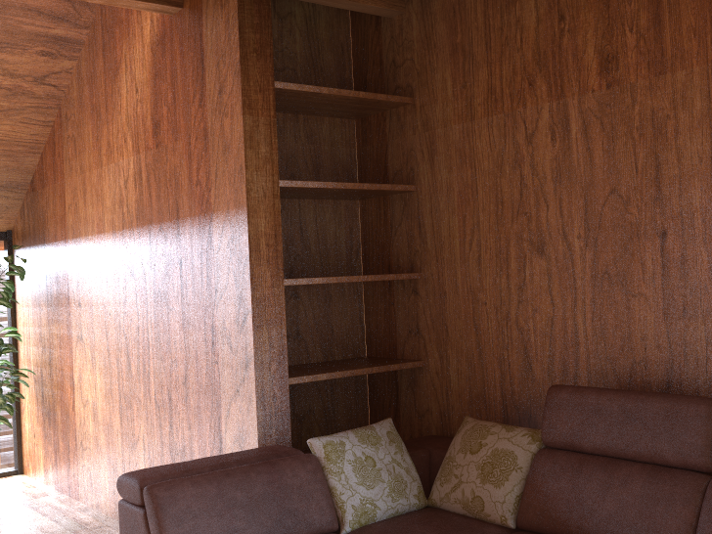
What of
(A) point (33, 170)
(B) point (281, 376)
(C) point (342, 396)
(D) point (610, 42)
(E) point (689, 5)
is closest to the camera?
(E) point (689, 5)

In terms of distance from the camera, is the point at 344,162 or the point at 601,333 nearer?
the point at 601,333

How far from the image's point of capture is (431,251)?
3674 mm

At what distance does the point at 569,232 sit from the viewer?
3084mm

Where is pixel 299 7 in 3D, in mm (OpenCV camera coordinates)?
(-252, -1166, 3912)

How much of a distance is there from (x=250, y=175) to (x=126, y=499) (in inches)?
48.2

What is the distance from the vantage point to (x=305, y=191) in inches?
139

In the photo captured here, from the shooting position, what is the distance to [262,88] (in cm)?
329

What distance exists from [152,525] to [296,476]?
1.66 ft

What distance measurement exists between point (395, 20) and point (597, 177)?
1.32 meters

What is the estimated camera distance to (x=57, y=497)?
4.92 meters

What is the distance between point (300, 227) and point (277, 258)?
59 centimetres

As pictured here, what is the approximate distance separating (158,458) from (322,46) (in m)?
2.01

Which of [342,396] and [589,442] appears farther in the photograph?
[342,396]

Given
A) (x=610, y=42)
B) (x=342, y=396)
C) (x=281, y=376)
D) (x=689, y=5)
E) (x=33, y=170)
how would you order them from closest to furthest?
(x=689, y=5)
(x=610, y=42)
(x=281, y=376)
(x=342, y=396)
(x=33, y=170)

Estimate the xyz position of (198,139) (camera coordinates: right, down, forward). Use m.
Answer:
(-0.64, -0.52, 3.53)

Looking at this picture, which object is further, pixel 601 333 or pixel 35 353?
pixel 35 353

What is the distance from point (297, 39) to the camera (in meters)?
3.90

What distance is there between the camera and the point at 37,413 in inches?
209

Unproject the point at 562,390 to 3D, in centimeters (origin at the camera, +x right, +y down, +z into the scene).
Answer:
(69, 41, 287)

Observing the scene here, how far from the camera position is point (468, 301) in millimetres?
3504

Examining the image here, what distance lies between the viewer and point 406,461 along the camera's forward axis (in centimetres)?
314

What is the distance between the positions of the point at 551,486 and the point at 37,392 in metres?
3.62
